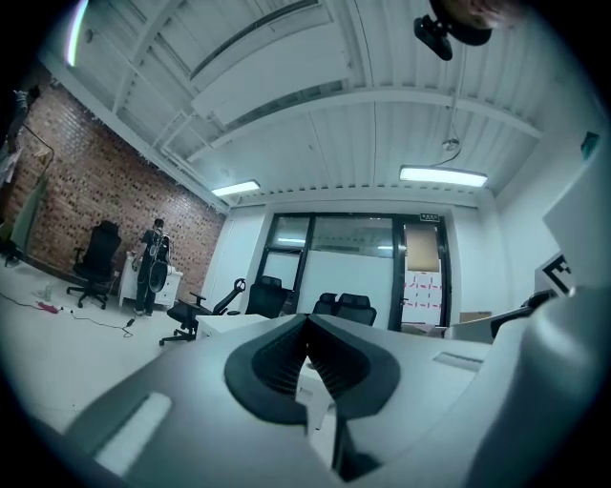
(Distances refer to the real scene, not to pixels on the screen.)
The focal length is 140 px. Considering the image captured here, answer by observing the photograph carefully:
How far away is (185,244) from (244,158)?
7.041 ft

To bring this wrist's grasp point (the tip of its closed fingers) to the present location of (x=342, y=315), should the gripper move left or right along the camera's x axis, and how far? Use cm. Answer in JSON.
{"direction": "right", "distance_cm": 40.5}

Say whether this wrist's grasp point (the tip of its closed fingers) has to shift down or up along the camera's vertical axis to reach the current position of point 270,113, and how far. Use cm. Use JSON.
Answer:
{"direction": "up", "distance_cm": 145.0}

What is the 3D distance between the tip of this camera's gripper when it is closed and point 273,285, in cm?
181.5

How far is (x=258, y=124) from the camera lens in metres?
1.349

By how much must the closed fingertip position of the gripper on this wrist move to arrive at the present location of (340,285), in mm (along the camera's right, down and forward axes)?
(580, 656, 2160)

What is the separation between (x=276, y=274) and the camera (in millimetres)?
2714

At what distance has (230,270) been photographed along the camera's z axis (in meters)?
2.815

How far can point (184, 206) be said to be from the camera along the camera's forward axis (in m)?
2.450

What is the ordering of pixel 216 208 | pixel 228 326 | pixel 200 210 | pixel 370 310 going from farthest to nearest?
pixel 216 208 > pixel 200 210 > pixel 370 310 > pixel 228 326

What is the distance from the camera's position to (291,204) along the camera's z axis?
2.849 metres

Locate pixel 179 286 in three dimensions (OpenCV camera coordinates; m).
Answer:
(-2.645, 0.931, 2.393)

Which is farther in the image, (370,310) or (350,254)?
(350,254)

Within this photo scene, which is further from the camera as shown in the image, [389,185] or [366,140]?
[389,185]

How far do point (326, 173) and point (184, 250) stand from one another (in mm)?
3188

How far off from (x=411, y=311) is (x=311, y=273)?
1.732m

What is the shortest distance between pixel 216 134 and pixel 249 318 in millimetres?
2522

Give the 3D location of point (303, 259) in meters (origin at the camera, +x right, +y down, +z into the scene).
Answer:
(-0.026, 0.315, 2.591)

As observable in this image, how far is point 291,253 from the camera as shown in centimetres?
275.7

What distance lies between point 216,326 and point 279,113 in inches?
75.74

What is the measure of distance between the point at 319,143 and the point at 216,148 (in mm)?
1723

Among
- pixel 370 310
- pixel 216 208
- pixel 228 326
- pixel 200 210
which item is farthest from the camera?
pixel 216 208

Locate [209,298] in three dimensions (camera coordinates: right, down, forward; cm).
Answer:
(-211.9, 126.4, 275.1)

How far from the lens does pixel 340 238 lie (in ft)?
8.431

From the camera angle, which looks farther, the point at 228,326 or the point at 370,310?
the point at 370,310

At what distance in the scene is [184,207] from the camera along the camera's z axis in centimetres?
245.8

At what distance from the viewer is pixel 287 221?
10.207 feet
